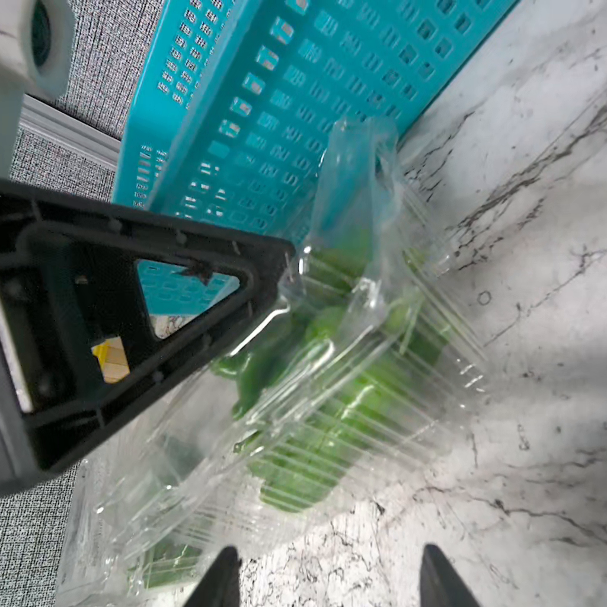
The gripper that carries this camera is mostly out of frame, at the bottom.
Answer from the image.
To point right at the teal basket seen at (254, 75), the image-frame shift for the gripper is up.
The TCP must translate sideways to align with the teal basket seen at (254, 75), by 31 mm left.
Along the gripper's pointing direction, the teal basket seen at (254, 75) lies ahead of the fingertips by 128 mm.
